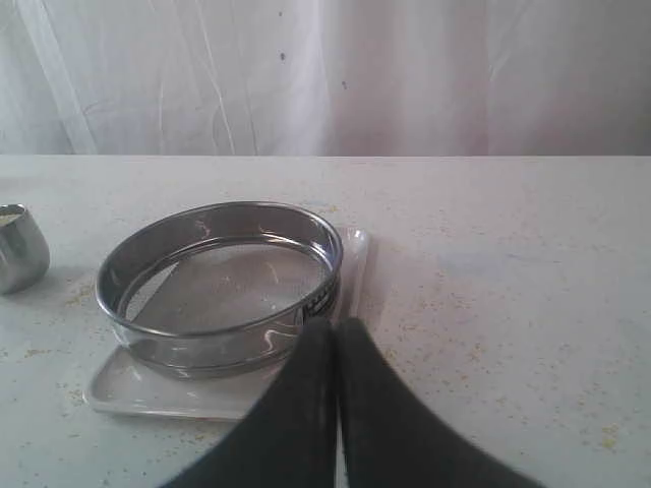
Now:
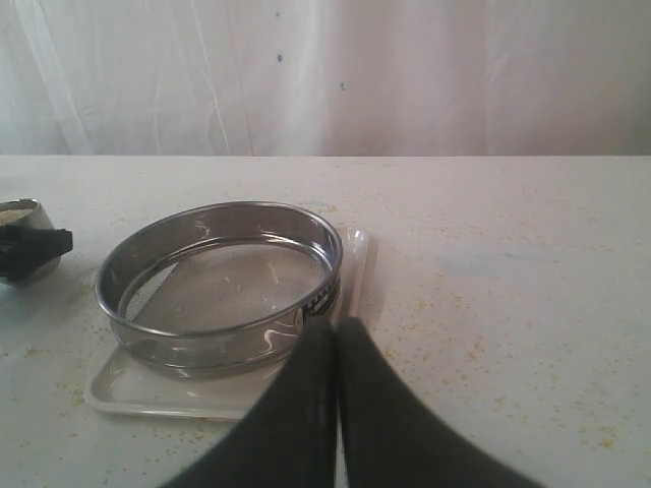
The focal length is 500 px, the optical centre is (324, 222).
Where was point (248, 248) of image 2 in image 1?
[249, 248]
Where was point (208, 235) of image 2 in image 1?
[208, 235]
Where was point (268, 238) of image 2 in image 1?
[268, 238]
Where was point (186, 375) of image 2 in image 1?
[186, 375]
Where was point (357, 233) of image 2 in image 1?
[357, 233]
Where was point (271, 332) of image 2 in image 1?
[271, 333]
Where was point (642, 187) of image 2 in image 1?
[643, 187]
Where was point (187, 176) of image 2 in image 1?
[188, 176]
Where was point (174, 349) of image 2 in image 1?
[174, 349]
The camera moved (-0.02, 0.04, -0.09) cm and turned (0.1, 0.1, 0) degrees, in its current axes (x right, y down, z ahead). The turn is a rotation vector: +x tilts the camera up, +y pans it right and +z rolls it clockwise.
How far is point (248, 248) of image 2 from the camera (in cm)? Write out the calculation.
Same point in image 1: (249, 248)
Lens distortion: small
Without the rotation = (249, 248) rotated by (-0.1, -0.1, 0) degrees = (248, 249)
Disparity in y = 249 − 248 = 1 px, too small to triangulate
Depth by eye ≈ 53.5 cm
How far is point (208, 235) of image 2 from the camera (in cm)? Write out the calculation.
Same point in image 1: (208, 235)
Lens distortion: small
Without the rotation = (208, 235) rotated by (-0.1, -0.1, 0) degrees = (207, 236)
Disparity in x = 207 − 208 = -1 px, too small to triangulate
Depth by eye ≈ 52.7 cm
